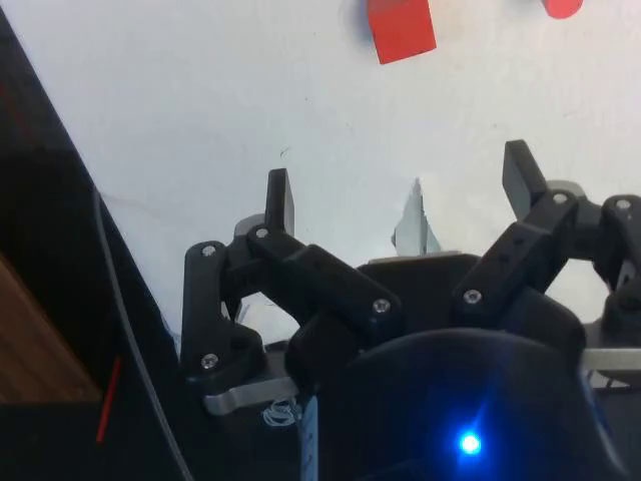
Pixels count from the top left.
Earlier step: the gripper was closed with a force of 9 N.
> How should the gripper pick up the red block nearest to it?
Line the open fingers up with two opposite sides of the block and close them gently.
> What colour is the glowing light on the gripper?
Bright blue
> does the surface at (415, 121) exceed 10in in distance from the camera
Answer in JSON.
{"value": true}
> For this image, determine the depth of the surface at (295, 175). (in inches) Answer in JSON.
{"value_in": 27.5}
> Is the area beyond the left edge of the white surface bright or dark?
Dark
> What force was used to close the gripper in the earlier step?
9 N
